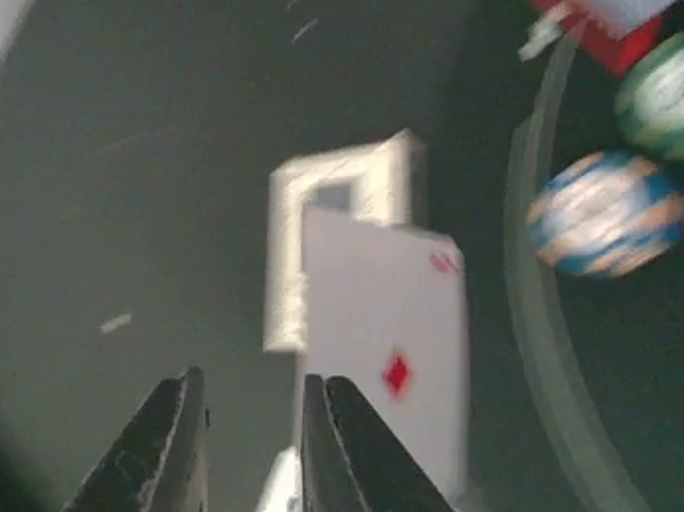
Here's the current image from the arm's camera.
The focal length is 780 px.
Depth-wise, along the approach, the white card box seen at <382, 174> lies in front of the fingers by 239mm.
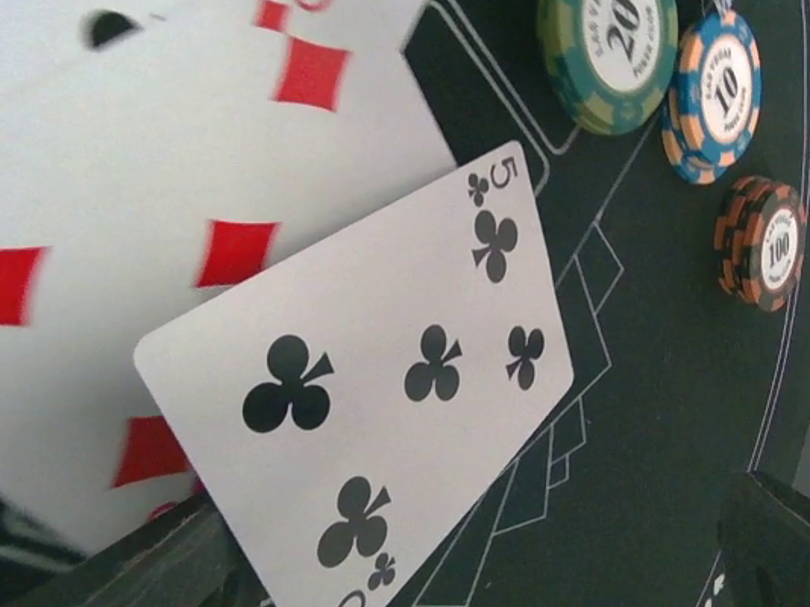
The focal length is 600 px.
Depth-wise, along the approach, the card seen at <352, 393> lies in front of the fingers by 6mm.
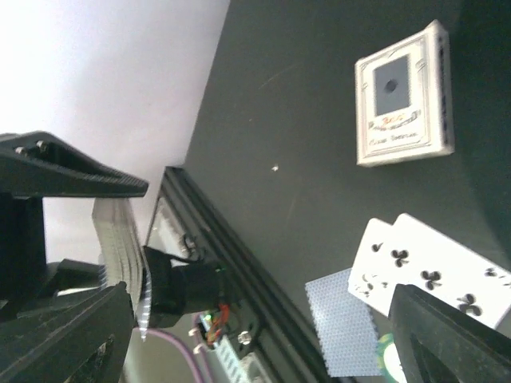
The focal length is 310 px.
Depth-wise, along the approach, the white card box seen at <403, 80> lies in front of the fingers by 171mm.
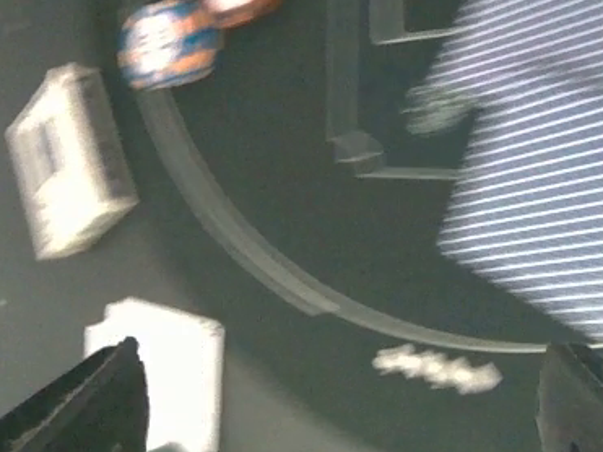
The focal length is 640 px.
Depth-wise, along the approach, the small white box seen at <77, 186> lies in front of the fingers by 233mm.
